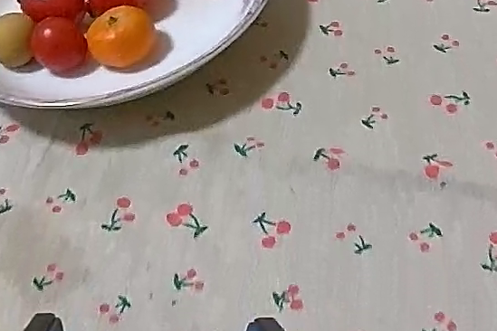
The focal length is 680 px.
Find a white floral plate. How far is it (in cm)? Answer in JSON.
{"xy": [178, 22], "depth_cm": 35.5}
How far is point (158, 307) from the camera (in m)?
0.270
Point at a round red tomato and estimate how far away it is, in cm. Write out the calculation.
Position in the image: (57, 42)
Edges: (42, 20), (73, 68)
Size in pixels = sqrt((73 - 42)**2 + (68 - 20)**2) = 57 px
Physical size ~ 3.0 cm
Distance from the camera = focal length * physical size / size in pixels = 680 * 3.0 / 57 = 35.8 cm
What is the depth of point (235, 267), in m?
0.274
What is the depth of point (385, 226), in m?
0.266
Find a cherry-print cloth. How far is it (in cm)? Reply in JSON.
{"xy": [464, 148], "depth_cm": 28.0}
